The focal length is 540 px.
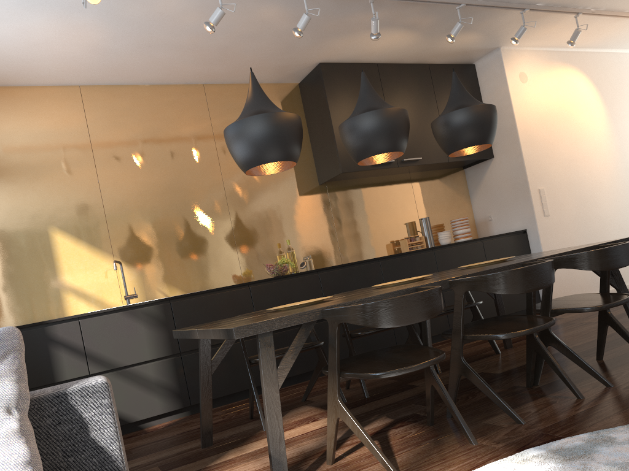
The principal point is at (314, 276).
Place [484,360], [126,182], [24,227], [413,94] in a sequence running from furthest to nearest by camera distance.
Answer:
[413,94] → [126,182] → [24,227] → [484,360]

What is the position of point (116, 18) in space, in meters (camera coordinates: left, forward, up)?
(1.33, 3.64, 1.74)

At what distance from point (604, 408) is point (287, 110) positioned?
4.07 metres

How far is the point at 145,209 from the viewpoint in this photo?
468 centimetres

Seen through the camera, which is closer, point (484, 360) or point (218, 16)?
point (218, 16)

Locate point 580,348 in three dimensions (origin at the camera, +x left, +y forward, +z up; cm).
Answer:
(-177, 361, -48)

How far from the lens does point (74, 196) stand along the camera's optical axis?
4438mm

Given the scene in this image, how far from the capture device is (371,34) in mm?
4146

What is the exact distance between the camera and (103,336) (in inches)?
149

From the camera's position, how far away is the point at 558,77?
5981 millimetres

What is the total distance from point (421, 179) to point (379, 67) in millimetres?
1323

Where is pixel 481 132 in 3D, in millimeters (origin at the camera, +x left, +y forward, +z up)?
(-1013, 3300, 873)

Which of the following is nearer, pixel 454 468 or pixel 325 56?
pixel 454 468

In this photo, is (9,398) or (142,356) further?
(142,356)

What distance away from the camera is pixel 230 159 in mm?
5075

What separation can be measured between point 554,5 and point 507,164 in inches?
61.2

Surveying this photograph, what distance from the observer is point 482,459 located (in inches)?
81.3

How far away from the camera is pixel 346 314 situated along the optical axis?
2.13 metres

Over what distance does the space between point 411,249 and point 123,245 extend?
286cm

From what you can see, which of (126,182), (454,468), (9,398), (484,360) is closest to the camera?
(9,398)

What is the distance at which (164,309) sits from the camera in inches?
157

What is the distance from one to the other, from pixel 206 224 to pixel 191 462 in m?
2.57

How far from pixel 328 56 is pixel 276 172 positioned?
2507 mm
